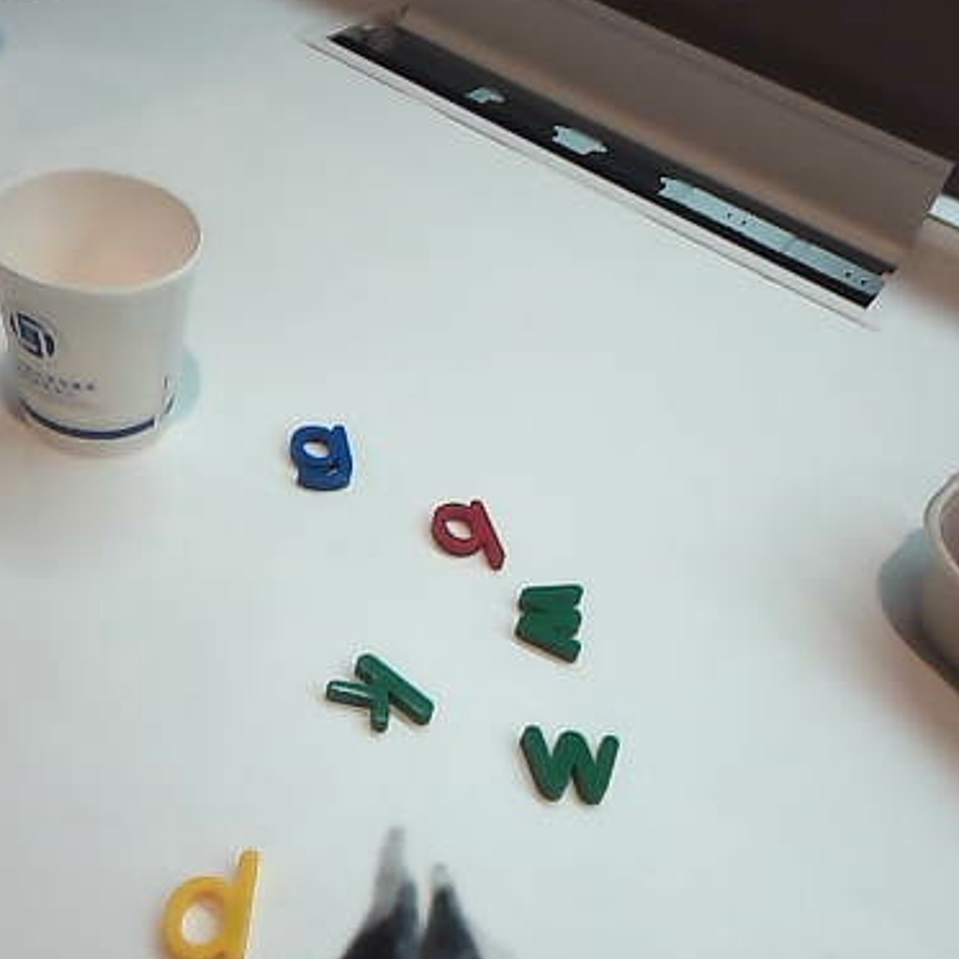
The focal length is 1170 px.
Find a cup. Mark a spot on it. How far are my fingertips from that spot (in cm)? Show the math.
Where the fingertips would meet: at (417, 906), depth ≈ 9.6 cm
Cup: at (91, 314), depth ≈ 38.0 cm
Forward = object depth − fingertip depth = 38.0 − 9.6 = 28.4 cm
Right of the fingertips ≈ -13.2 cm
Down from the fingertips ≈ -8.1 cm
Distance = √(forward² + right² + down²) = √(28.4² + (-13.2)² + (-8.1)²) = 32.3 cm
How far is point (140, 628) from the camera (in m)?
0.38
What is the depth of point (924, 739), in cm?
42.3
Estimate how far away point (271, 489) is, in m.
0.44
